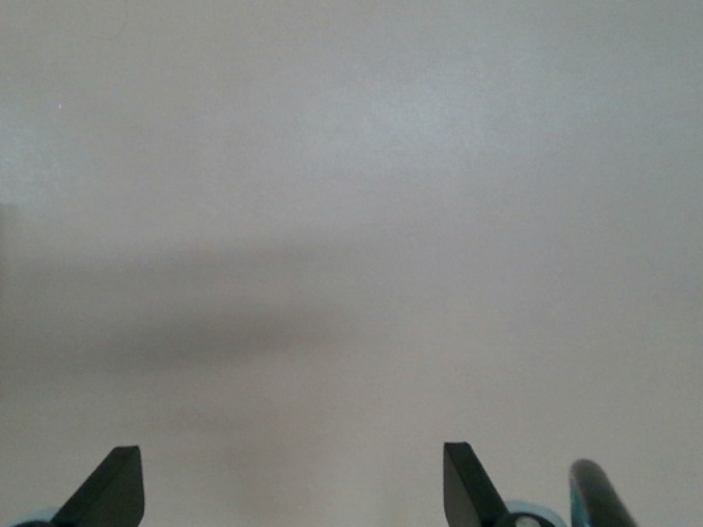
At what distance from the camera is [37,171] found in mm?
579

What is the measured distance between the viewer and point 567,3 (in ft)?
1.857

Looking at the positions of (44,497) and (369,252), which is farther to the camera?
(44,497)

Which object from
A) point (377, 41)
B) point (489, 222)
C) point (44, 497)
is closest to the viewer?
point (377, 41)

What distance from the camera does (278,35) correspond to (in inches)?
22.15

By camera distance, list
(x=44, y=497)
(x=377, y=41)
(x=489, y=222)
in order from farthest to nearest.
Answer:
(x=44, y=497), (x=489, y=222), (x=377, y=41)

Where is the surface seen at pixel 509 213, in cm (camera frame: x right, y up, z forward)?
(18.3, 5.8, 60.4)

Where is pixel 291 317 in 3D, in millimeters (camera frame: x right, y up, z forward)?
(-73, -66, 617)

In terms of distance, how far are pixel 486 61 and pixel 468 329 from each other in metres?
0.309

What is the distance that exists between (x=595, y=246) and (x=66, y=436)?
27.41 inches

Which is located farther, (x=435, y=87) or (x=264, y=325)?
(x=264, y=325)

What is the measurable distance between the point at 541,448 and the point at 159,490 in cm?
49.4

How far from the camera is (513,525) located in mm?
109

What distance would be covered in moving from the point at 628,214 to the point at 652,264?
6.8 centimetres

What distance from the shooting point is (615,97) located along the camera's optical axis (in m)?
0.585

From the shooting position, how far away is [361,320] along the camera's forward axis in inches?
24.41

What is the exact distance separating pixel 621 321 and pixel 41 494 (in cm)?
77.1

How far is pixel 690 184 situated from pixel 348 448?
1.686 ft

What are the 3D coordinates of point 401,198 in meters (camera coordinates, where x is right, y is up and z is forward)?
(0.057, 0.075, 0.597)

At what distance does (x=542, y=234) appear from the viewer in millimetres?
609

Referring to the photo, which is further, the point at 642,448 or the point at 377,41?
the point at 642,448

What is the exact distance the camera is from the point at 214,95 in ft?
1.874

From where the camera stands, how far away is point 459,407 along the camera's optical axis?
2.107ft
